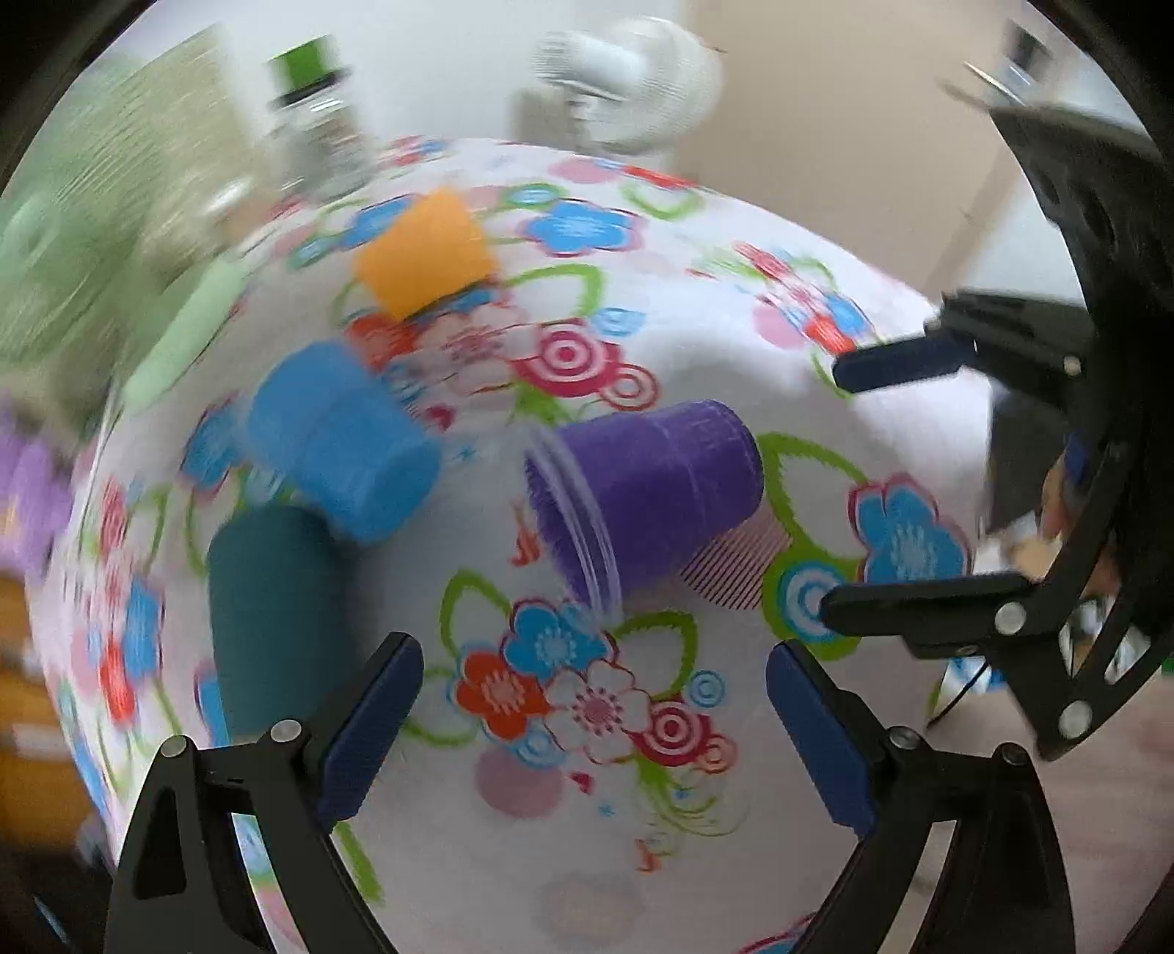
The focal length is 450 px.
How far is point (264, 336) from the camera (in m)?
0.248
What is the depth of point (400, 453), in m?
0.157
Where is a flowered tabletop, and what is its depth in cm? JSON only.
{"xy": [734, 352], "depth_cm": 23.0}
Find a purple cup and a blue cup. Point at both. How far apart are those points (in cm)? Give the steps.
Purple cup: pixel (652, 492), depth ≈ 13.1 cm
Blue cup: pixel (340, 448), depth ≈ 15.0 cm
Offset across the image ≈ 11.4 cm
Depth offset = 15.0 - 13.1 = 1.9 cm
Total distance = √(offset across the image² + depth offset²) = √(11.4² + 1.9²) = 11.6 cm
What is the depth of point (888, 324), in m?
0.246
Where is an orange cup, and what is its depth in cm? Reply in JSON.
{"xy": [422, 249], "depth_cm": 19.9}
